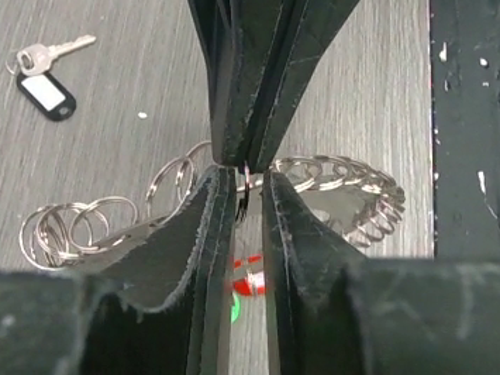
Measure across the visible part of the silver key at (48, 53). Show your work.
Physical size: about 5.1 cm
Edge pixels: (20, 66), (91, 35)
Apparent size = sqrt((91 - 20)^2 + (66 - 35)^2) = 77 px
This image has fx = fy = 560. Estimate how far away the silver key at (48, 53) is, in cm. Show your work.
Depth = focal length * physical size / apparent size = 560 * 5.1 / 77 = 37.1 cm
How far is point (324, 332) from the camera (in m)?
0.045
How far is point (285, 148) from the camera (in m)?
0.354
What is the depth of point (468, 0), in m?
0.407
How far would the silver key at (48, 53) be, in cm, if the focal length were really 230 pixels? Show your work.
Depth = focal length * physical size / apparent size = 230 * 5.1 / 77 = 15.2 cm
